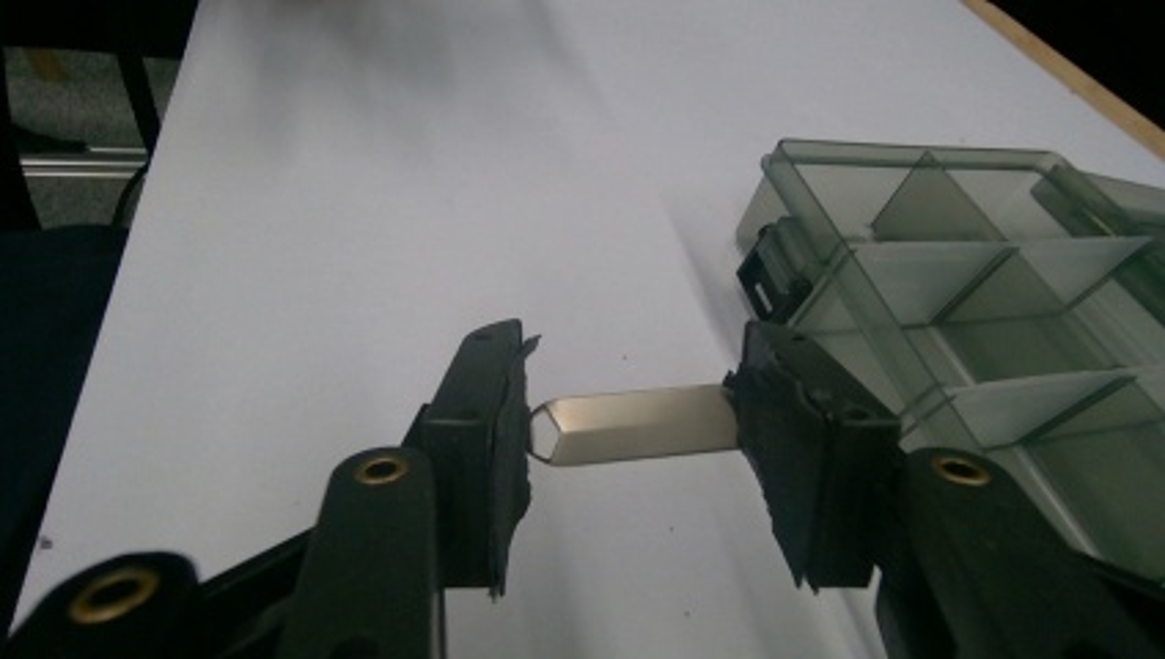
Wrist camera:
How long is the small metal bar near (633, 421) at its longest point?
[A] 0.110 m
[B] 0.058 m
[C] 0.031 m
[C]
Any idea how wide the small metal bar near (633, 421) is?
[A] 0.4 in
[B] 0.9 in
[A]
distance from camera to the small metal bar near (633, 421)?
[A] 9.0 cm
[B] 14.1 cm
[A]
